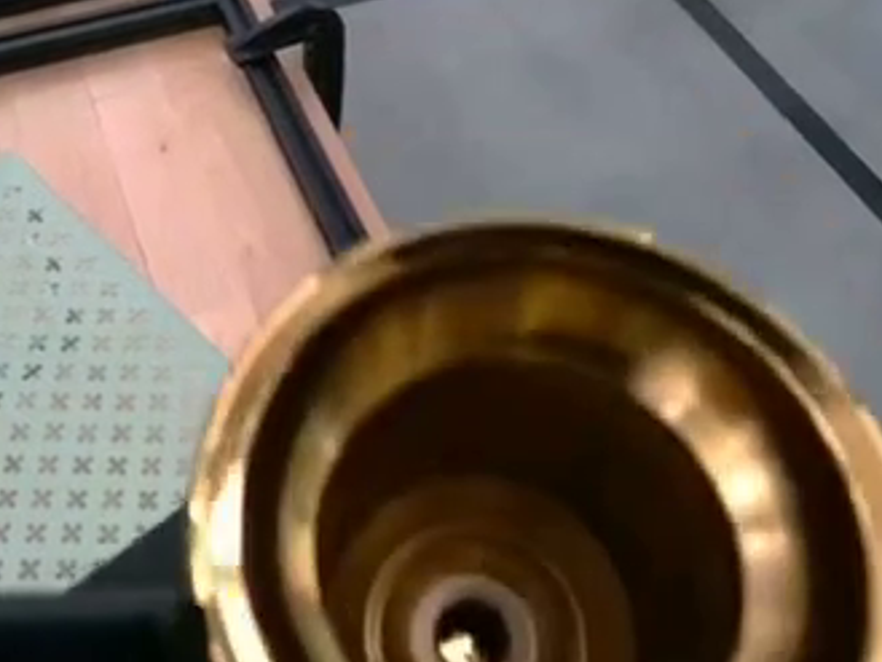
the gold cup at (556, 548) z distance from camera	0.086 meters.
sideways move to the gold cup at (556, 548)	0.009 meters right.
